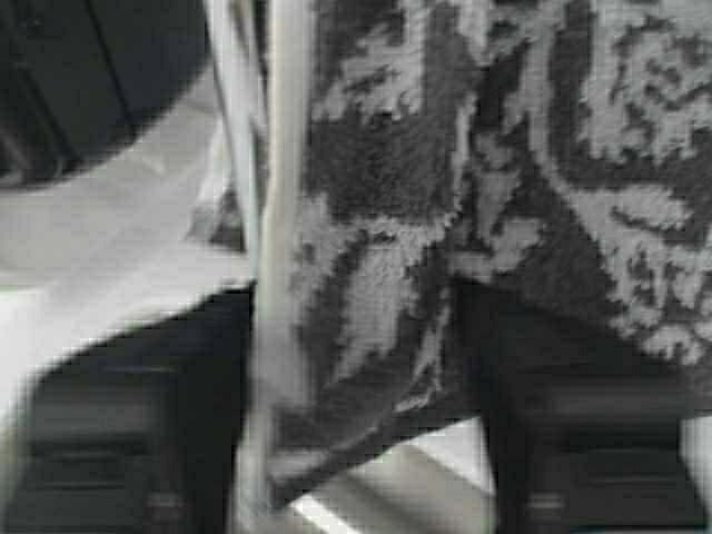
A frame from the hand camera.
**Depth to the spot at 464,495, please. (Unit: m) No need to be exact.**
Around 0.30 metres.

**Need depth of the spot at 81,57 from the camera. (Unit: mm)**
Looks like 289 millimetres.

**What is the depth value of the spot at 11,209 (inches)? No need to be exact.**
That's 16 inches.

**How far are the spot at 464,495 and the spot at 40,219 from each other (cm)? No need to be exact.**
About 28 centimetres, straight-line.

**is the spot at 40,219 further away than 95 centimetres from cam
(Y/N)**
N

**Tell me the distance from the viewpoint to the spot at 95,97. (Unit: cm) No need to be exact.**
Roughly 30 centimetres.

